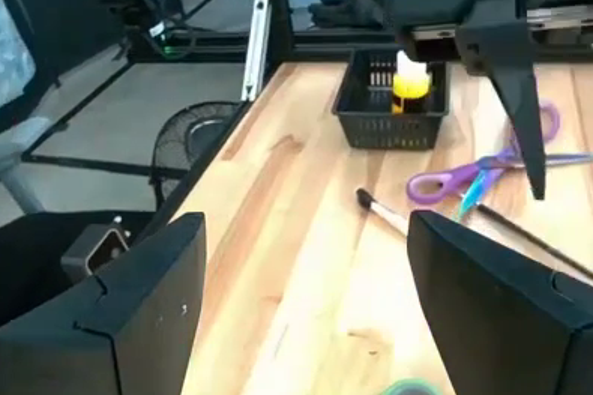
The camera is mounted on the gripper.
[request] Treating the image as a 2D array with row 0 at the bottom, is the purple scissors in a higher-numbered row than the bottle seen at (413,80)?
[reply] No
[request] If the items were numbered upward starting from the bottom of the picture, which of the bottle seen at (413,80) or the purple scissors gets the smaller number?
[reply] The purple scissors
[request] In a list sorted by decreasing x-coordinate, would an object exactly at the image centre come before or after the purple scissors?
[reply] After
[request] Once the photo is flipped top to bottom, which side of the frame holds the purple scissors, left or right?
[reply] Right
